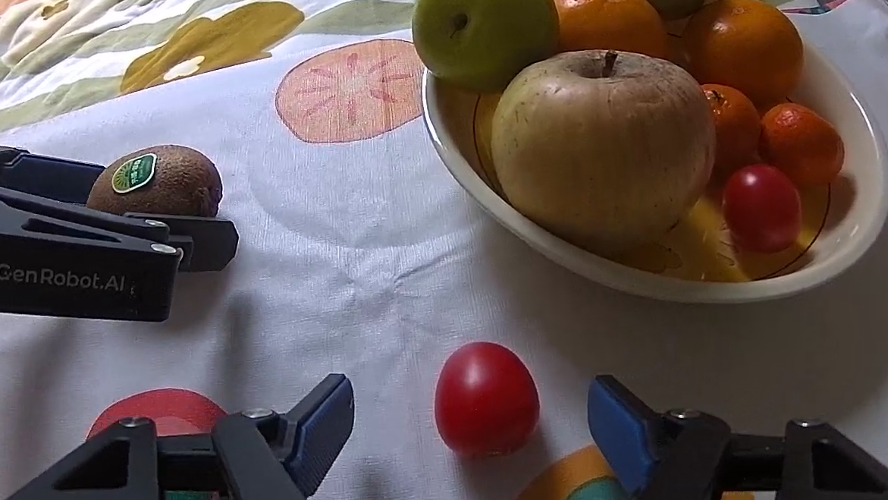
> Distance, the bowl at (696, 262) to the orange at (743, 43)? Round it.
10 centimeters
> Would you mind estimating how wide the small red tomato at (486, 396) is? Round it.
3 centimeters
> How far back from the lens is the orange at (743, 43)? Round it.
21 centimeters
> Compute the norm of the vector from the small red tomato at (486, 396) to the sticker at (136, 170). Round it.
16 centimeters
> How far away from the viewer does the bowl at (696, 262) sit? Round it.
19 centimeters
